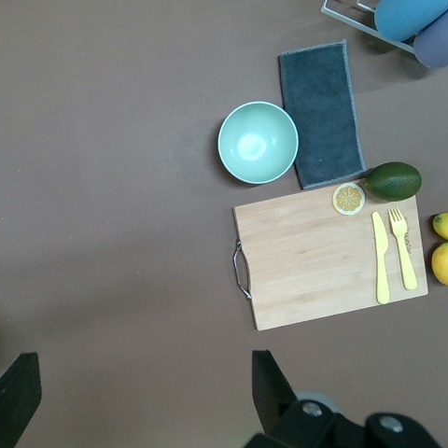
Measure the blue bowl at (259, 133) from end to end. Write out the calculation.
Physical size ≈ 13.4 cm
Endpoints: (258, 102), (258, 183)
Size in pixels = 183 − 102 = 81 px
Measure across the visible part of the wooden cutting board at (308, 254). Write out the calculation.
Physical size ≈ 32.1 cm
Endpoints: (248, 267), (419, 233)
Size in pixels = √((419 − 248)² + (267 − 233)²) = 174 px
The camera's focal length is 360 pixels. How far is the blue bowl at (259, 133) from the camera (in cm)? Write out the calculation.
Depth = focal length × physical size / size in pixels = 360 × 13.4 / 81 = 59.6 cm
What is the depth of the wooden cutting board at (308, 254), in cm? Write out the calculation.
Depth = focal length × physical size / size in pixels = 360 × 32.1 / 174 = 66.4 cm
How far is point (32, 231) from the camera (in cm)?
65.0
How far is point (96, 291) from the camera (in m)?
0.663
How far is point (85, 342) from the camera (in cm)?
67.3
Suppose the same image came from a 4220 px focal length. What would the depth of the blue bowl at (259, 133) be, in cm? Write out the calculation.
Depth = focal length × physical size / size in pixels = 4220 × 13.4 / 81 = 698.1 cm
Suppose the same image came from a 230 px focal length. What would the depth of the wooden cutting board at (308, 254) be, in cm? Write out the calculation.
Depth = focal length × physical size / size in pixels = 230 × 32.1 / 174 = 42.4 cm
